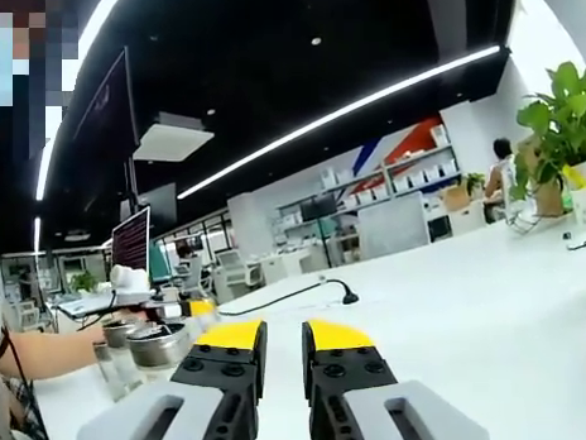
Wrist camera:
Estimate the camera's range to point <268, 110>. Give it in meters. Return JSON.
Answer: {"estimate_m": 3.76}
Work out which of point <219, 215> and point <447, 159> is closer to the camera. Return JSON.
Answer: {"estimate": "point <447, 159>"}
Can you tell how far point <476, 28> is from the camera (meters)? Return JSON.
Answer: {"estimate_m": 2.27}
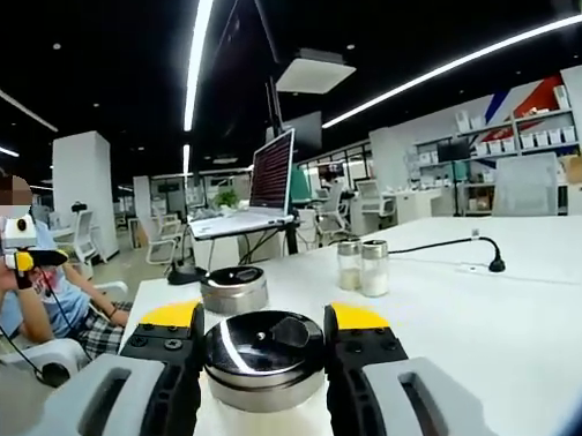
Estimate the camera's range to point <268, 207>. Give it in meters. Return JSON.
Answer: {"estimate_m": 0.75}
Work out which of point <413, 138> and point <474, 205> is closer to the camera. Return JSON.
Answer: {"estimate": "point <474, 205>"}
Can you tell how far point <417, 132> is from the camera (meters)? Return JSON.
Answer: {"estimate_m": 4.70}
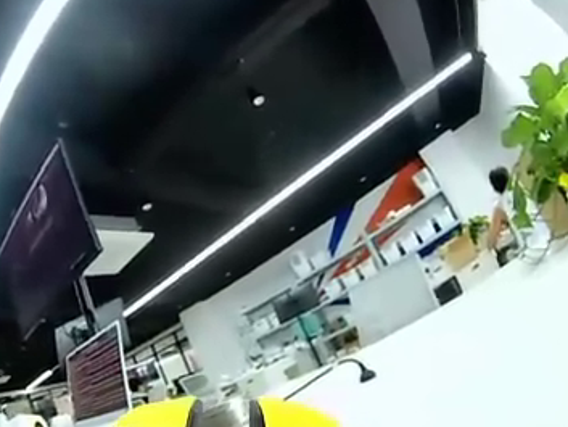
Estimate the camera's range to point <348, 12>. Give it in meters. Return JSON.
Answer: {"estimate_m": 2.53}
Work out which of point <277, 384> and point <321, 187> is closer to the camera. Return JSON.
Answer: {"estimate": "point <277, 384>"}
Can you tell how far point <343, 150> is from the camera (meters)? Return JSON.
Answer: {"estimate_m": 3.93}
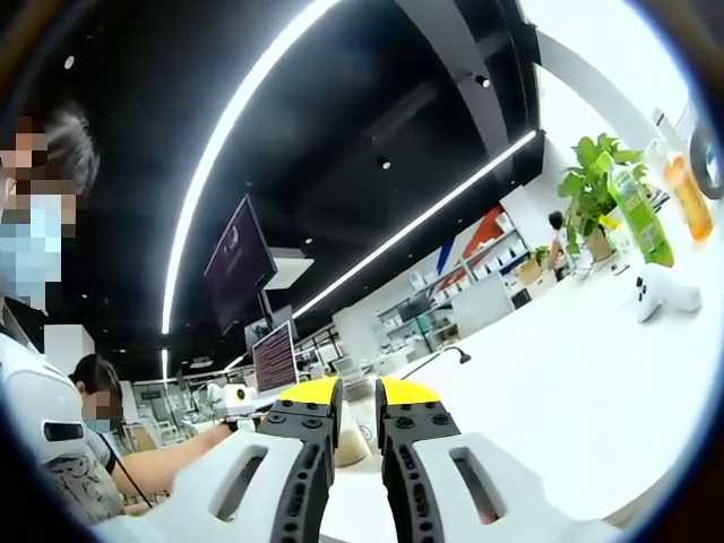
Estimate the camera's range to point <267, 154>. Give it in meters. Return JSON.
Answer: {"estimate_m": 2.07}
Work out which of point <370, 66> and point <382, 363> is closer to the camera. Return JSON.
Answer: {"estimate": "point <370, 66>"}
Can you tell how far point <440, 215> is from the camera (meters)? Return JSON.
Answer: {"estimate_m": 4.45}
